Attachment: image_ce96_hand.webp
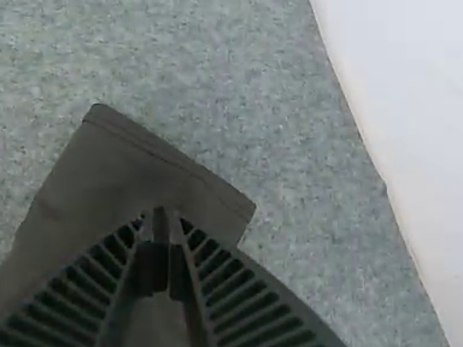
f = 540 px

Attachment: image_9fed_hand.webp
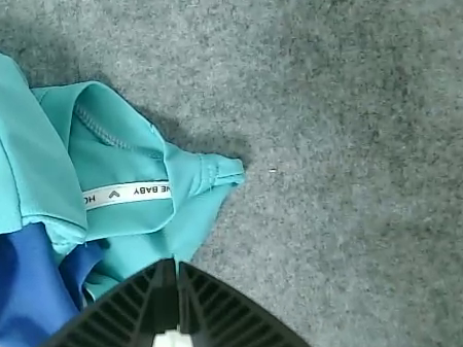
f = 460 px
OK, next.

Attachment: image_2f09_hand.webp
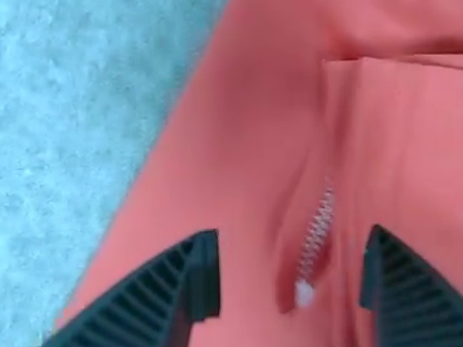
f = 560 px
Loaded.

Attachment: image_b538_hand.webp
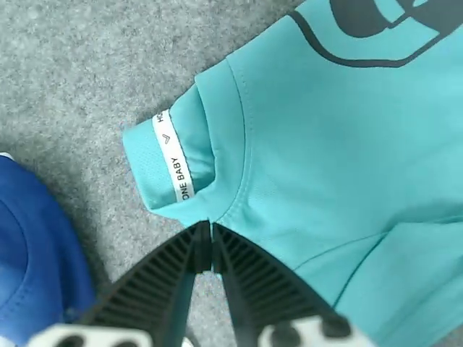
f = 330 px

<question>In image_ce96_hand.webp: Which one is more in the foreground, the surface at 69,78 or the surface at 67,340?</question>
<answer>The surface at 67,340, I think.</answer>
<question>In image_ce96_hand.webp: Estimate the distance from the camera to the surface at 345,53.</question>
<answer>Depth: 0.569 m.</answer>
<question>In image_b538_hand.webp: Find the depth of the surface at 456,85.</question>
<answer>Its depth is about 0.178 m.</answer>
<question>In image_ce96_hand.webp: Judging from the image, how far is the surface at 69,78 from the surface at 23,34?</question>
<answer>It comes to 0.052 m.</answer>
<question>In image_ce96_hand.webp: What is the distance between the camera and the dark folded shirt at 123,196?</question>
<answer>Somewhere near 0.394 m.</answer>
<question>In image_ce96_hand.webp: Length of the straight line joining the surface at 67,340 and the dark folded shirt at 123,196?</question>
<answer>About 0.310 m apart.</answer>
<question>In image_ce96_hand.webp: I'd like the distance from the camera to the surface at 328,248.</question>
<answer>That's 0.489 m.</answer>
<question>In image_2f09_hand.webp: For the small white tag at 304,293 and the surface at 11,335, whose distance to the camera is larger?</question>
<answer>It would be the surface at 11,335.</answer>
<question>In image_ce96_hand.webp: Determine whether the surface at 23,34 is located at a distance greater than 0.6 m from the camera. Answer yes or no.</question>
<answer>No</answer>
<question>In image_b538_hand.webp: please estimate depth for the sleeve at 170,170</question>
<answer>I'd say 0.176 m.</answer>
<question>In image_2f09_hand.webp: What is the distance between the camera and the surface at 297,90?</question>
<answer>The camera is 0.213 m from the surface at 297,90.</answer>
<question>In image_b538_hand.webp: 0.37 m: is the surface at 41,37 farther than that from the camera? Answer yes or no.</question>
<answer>No</answer>
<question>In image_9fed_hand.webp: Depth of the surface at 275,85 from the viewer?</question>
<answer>It's 0.256 m away.</answer>
